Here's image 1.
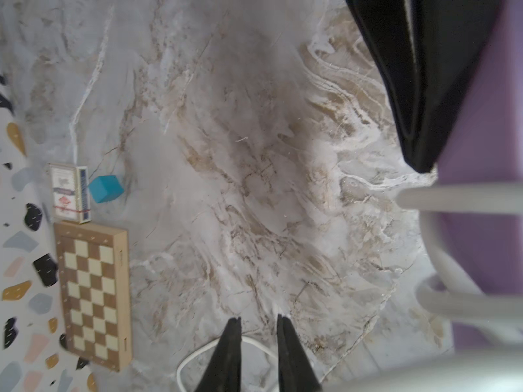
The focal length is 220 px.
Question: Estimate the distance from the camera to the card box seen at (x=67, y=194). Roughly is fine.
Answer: About 35 cm.

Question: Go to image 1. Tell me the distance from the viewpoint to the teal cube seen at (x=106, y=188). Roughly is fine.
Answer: About 32 cm.

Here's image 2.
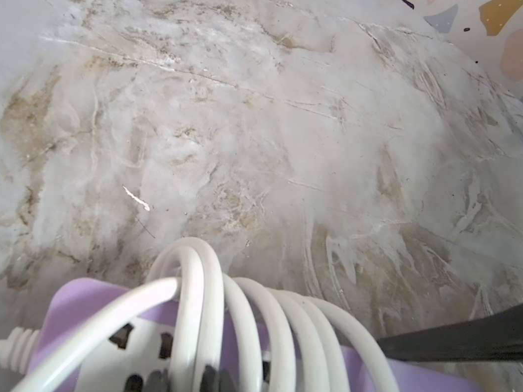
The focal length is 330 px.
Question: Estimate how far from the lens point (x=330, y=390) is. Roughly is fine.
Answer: About 10 cm.

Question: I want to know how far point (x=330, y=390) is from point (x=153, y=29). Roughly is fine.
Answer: About 22 cm.

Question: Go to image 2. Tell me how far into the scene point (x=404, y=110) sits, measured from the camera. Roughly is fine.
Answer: About 35 cm.

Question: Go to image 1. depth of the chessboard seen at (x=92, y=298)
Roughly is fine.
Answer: About 36 cm.

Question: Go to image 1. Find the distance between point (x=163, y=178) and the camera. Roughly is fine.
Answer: About 33 cm.

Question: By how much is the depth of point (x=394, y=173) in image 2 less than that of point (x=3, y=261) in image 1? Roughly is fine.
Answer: 8 cm.

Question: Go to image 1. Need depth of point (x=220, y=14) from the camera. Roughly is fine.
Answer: About 28 cm.

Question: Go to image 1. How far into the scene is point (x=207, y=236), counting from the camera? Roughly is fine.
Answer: About 33 cm.

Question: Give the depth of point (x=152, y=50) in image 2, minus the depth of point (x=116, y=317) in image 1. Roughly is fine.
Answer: -14 cm.

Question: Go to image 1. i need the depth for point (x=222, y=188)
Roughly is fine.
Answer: About 31 cm.

